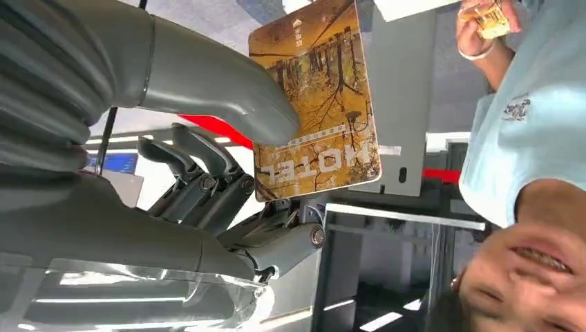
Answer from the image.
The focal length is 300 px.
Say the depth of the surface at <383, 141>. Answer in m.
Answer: Approximately 0.898 m.
